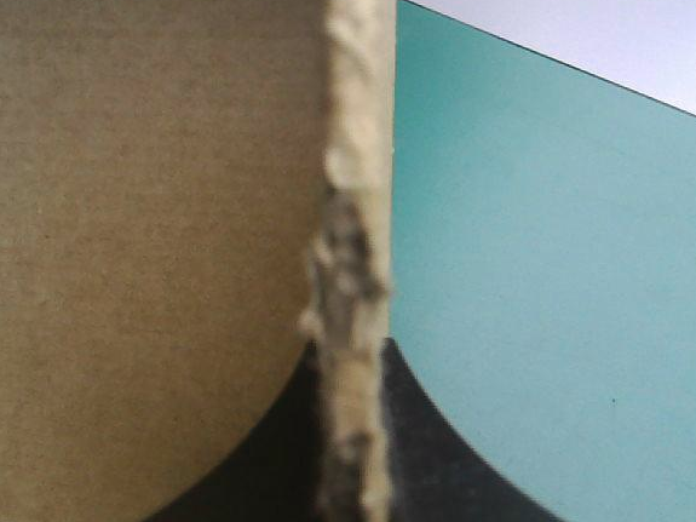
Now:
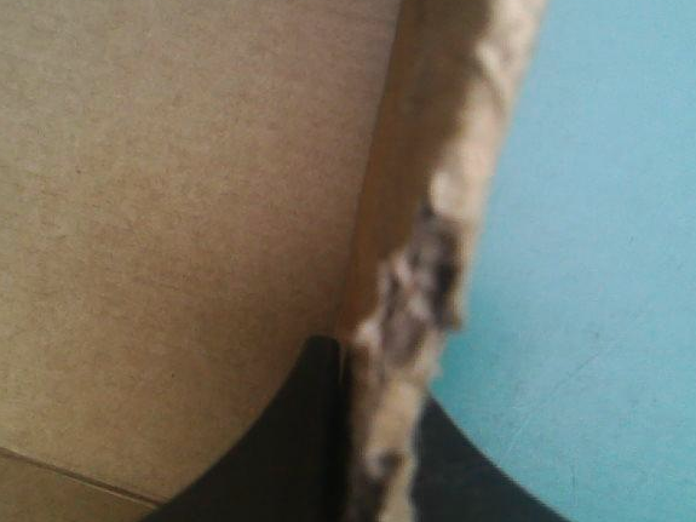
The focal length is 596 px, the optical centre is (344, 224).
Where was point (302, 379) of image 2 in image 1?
on the gripper
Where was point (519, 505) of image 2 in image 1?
on the gripper
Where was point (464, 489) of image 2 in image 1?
on the gripper
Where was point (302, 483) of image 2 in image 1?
on the gripper
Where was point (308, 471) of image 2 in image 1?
on the gripper
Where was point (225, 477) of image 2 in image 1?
on the gripper
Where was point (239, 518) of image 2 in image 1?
on the gripper
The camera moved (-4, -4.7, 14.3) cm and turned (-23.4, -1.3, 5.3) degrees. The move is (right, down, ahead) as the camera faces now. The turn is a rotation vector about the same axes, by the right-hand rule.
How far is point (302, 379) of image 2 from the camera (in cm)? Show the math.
Match in image 1: it moves with the camera, so can't triangulate
Estimated depth ≈ 9.9 cm
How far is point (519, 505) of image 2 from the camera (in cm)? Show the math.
Match in image 1: it moves with the camera, so can't triangulate
Estimated depth ≈ 6.7 cm
